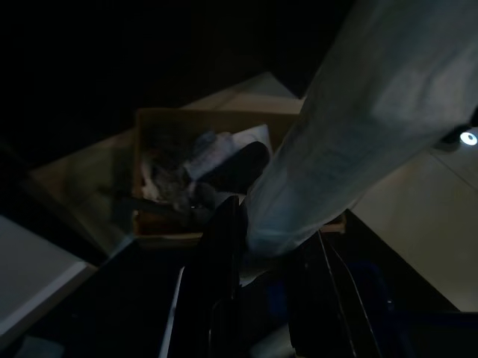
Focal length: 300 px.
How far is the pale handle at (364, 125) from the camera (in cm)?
5.5
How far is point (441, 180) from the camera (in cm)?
81.1
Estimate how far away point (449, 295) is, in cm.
66.6
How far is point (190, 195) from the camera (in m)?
0.544
